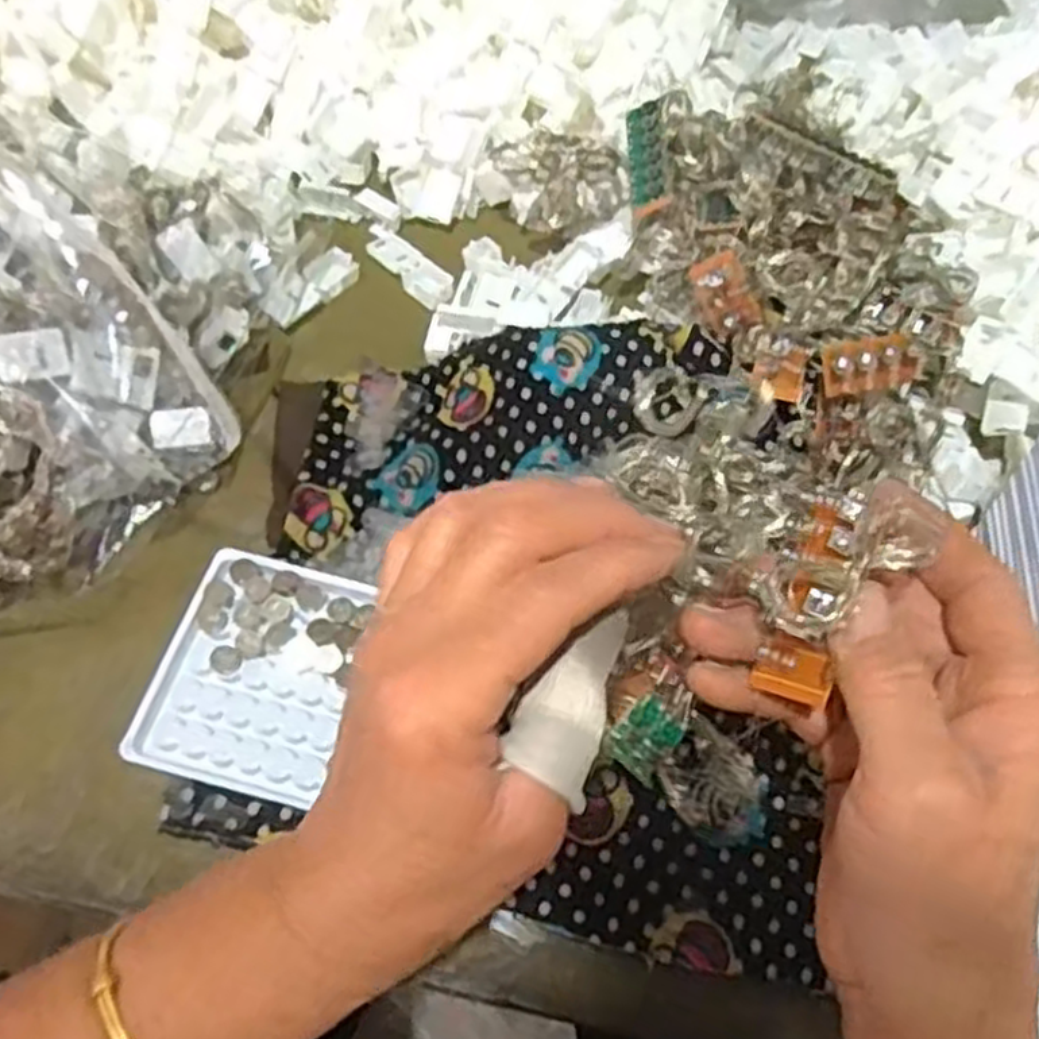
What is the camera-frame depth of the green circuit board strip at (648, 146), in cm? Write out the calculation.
Edges: (642, 104), (647, 204)
True span across the view ≈ 5.2 cm
Span in the image = sqrt((647 - 642)^2 + (204 - 104)^2) = 100 px
Focal length ≈ 960 px
Distance = focal length * true span / span in the image = 960 * 5.2 / 100 = 49.9 cm
